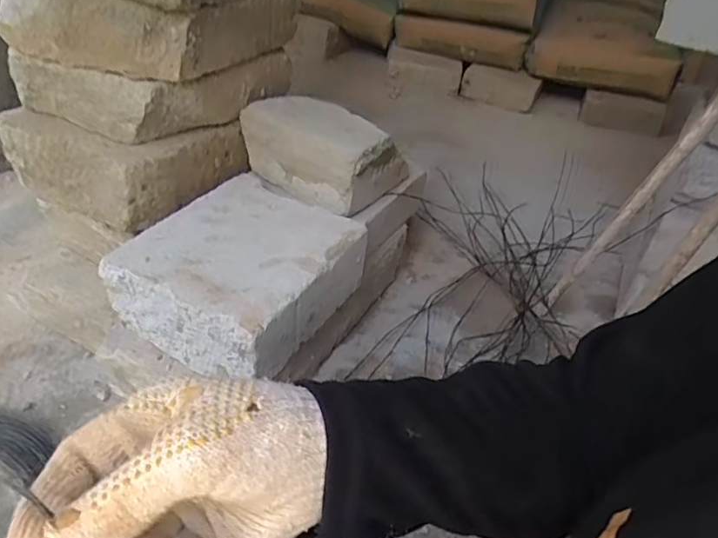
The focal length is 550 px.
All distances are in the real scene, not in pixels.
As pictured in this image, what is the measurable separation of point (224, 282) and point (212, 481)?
1.273 feet

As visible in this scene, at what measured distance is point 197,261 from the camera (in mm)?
598

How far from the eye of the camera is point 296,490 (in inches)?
8.81

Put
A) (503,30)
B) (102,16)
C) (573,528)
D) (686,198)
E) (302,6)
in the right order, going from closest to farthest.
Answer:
(573,528), (102,16), (686,198), (503,30), (302,6)

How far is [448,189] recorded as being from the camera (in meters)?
1.085

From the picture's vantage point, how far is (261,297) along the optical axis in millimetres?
562

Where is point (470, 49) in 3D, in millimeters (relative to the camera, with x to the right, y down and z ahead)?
(272, -535, 1340)

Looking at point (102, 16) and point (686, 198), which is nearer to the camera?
point (102, 16)

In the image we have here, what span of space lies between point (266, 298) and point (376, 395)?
331 millimetres

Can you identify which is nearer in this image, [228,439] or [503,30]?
[228,439]

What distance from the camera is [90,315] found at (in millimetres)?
694

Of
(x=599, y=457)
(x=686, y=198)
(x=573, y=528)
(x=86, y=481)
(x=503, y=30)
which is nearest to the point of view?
(x=86, y=481)

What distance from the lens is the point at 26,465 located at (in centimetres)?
59.7

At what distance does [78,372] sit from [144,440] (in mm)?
562

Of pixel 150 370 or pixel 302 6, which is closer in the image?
pixel 150 370

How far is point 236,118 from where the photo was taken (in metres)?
0.742

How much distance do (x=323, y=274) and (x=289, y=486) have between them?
1.311ft

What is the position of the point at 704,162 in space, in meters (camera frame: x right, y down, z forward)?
(0.434, -0.135, 0.684)

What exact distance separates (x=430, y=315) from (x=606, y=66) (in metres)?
0.755

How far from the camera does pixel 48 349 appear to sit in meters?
0.741

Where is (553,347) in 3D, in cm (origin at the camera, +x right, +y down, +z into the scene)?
(27.7, 11.2, 77.8)

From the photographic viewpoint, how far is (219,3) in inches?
24.99

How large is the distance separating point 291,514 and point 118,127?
55.4cm
